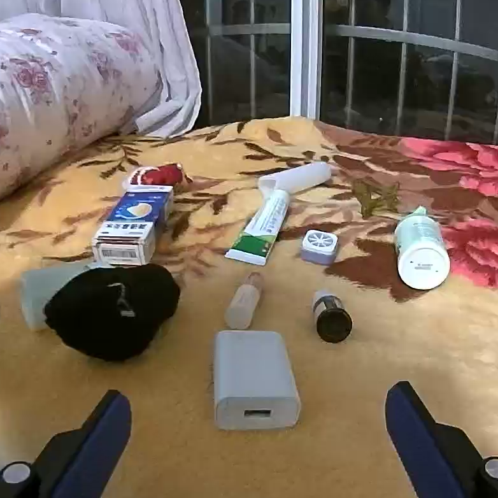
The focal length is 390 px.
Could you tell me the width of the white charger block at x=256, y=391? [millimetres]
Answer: 37 mm.
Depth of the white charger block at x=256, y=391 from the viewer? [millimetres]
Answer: 170 mm.
